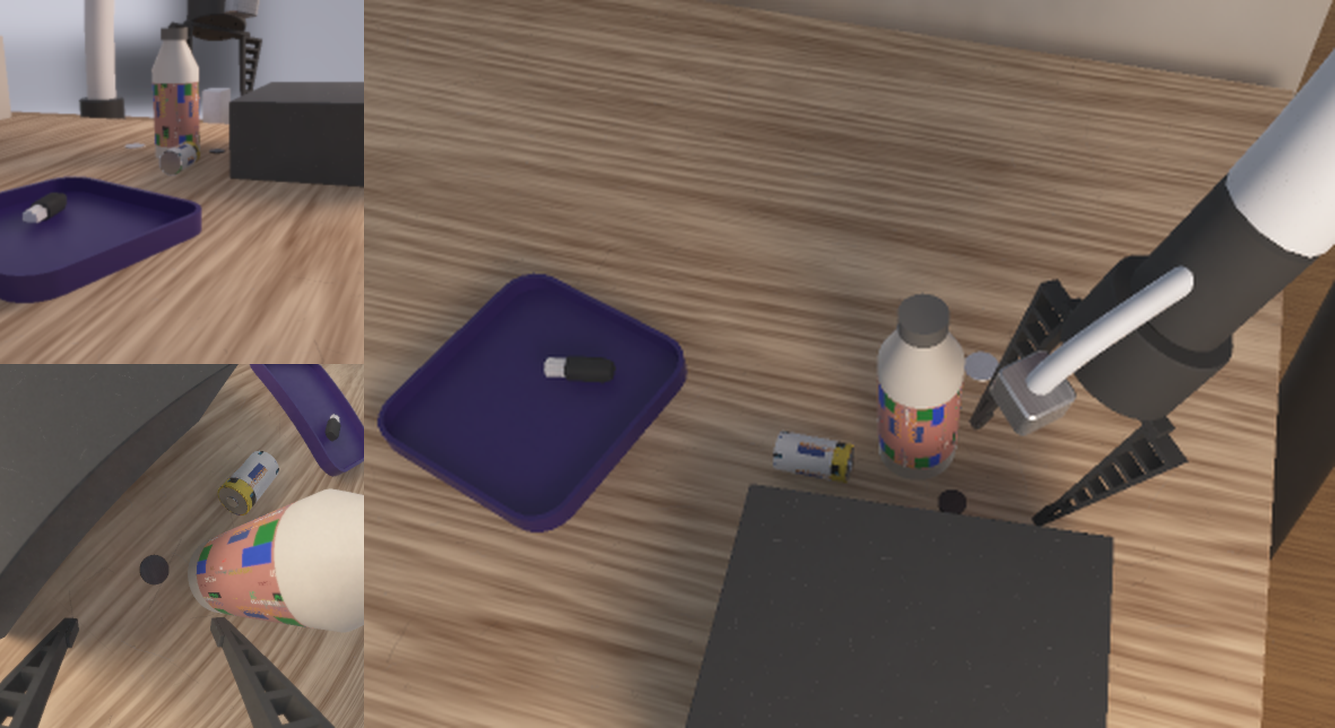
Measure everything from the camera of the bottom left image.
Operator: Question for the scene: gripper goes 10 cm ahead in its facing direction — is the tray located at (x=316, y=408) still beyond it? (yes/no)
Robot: yes
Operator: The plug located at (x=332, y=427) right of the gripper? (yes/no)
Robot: yes
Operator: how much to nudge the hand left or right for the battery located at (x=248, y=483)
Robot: About 6.9 cm to the right.
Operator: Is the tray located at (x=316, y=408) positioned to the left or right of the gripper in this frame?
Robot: It's right for the tray located at (x=316, y=408).
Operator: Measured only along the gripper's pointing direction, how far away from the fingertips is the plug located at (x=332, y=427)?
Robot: About 13.0 cm.
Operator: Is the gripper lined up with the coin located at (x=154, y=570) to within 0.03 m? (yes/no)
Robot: yes
